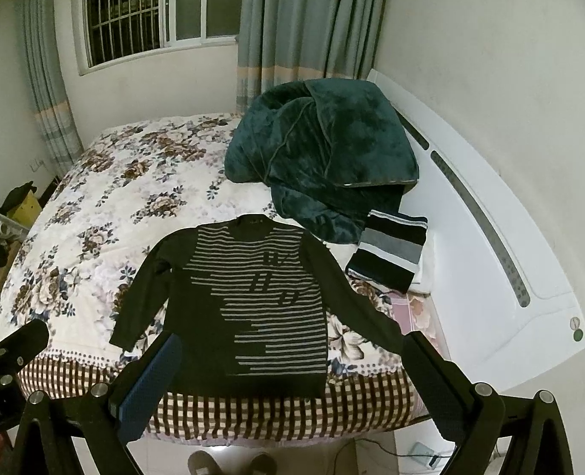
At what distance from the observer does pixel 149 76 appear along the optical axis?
122.2 centimetres

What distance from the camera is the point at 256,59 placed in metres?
1.30

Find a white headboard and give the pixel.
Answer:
(506, 258)

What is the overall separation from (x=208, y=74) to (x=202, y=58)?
0.12 m

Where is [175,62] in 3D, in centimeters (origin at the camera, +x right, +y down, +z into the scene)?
(-69.3, -105.3, 120.4)

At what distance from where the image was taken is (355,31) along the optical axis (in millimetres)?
1192

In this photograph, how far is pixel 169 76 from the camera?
125.9 centimetres

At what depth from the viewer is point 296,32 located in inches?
46.24

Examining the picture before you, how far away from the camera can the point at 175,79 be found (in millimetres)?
1284

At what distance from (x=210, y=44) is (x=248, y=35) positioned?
0.22 metres

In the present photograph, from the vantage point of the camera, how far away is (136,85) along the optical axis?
124.2 cm

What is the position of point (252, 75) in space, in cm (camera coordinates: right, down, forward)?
(-24.0, -97.3, 135.9)

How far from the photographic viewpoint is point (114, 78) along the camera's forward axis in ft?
3.77
